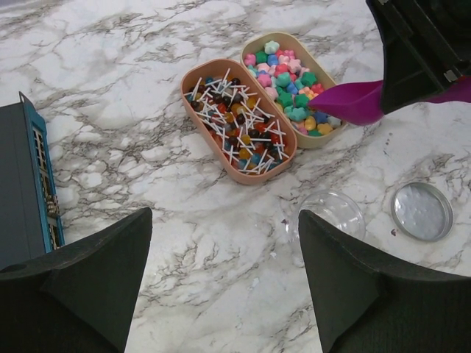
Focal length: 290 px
What is the true 3D distance from the dark blue box near column 29, row 191 to the tan oval tray near column 324, row 138? Answer in centimetres. Return JSON. Answer: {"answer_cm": 37.9}
Find the true width of the round metal lid near column 422, row 210. Answer in centimetres. Return JSON. Answer: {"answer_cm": 9.2}
What's nearer the camera in this picture, the candies near column 288, row 84 or the empty purple scoop near column 351, row 102? Return JSON. Answer: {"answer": "empty purple scoop"}
